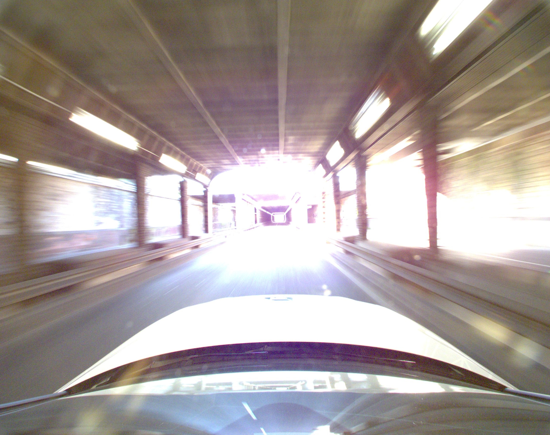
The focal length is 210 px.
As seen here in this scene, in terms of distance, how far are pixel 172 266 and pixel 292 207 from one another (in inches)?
1515

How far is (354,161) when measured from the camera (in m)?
7.16

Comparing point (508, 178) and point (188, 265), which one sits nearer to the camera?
point (188, 265)

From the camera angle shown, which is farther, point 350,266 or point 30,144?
point 350,266

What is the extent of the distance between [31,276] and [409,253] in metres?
7.70

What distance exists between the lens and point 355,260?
6545 millimetres

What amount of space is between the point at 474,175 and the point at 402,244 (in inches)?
298

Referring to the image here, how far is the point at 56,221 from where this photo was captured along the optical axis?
10149mm

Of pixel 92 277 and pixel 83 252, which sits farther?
pixel 83 252

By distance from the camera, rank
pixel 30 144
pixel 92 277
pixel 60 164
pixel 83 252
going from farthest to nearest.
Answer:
pixel 60 164, pixel 83 252, pixel 92 277, pixel 30 144

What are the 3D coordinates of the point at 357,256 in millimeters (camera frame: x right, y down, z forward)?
(2433, 1243, 6374)

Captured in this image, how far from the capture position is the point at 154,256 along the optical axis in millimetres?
6984

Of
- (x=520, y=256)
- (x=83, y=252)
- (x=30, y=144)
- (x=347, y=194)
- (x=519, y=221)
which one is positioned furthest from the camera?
(x=347, y=194)

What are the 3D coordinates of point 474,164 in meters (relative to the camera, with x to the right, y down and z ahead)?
(8.92, -2.34, 9.38)

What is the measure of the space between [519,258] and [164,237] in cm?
1240

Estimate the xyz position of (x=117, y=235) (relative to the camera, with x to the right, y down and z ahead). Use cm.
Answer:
(-1077, 129, 1375)

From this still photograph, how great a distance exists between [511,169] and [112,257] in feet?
45.3

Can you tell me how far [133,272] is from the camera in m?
5.88

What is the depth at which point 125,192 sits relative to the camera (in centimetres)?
1466

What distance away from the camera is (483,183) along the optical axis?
904 cm

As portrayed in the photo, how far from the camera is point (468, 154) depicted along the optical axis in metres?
9.62

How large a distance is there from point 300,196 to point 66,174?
784 inches

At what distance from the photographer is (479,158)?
30.0 ft
